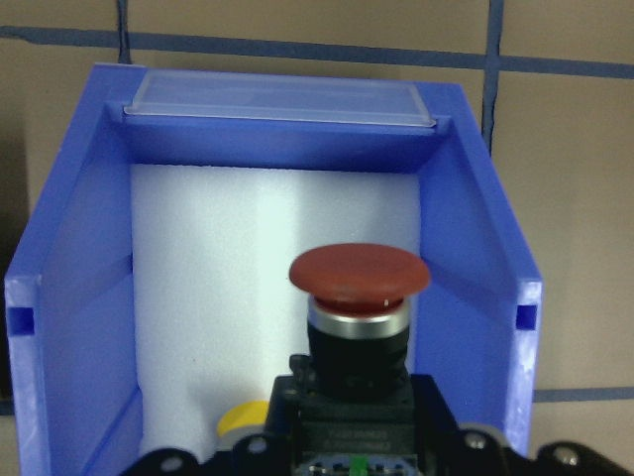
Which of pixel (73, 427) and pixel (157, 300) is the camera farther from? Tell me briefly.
pixel (157, 300)
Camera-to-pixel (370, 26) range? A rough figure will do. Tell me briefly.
300mm.
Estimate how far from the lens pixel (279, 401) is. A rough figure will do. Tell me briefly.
The depth is 139mm.
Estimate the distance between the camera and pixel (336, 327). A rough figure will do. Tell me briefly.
It's roughly 135mm from the lens.
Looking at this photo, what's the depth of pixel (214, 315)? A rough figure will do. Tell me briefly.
Roughly 282mm.
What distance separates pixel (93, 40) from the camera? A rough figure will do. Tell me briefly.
283mm or so.
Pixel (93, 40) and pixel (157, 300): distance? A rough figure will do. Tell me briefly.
I'd say 165mm.
